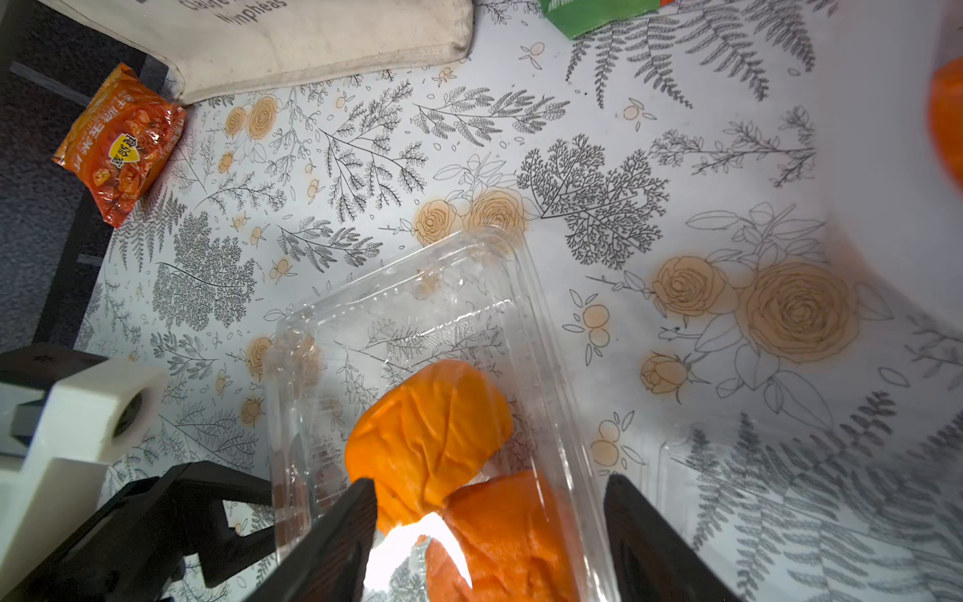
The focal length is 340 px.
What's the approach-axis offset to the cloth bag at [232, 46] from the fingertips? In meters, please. 0.298
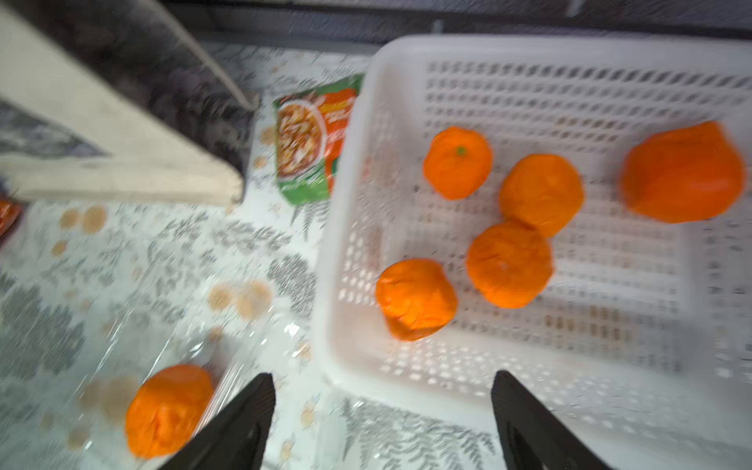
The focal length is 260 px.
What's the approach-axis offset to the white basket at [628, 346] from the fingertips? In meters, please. 0.112
